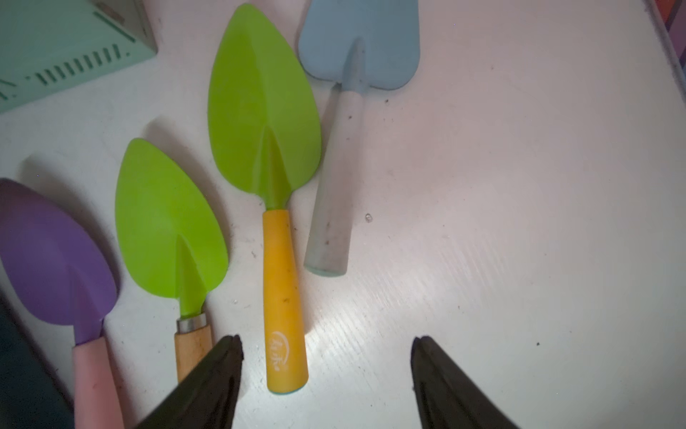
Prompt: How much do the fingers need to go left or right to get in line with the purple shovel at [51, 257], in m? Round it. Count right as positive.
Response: -0.21

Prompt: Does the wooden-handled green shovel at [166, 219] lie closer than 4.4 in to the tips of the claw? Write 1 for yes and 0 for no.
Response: 0

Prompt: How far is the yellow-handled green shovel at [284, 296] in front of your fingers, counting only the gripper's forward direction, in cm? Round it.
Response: 5

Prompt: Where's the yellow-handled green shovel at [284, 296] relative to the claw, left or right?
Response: left

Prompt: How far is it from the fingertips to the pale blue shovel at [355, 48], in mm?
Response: 166

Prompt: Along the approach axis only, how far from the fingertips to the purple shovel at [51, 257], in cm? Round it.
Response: 8

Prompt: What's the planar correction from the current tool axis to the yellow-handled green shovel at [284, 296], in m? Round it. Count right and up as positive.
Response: (-0.03, -0.02)

